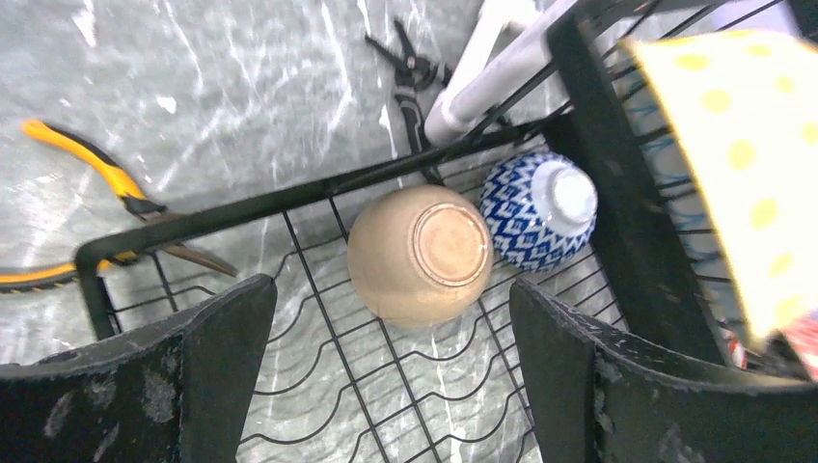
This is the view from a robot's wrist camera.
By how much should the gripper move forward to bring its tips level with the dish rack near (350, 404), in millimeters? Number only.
20
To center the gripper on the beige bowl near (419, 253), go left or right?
right
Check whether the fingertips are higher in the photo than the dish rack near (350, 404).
yes
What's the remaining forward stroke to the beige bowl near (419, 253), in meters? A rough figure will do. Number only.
0.08
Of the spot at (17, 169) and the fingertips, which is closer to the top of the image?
the spot at (17, 169)
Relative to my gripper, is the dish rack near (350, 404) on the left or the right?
left
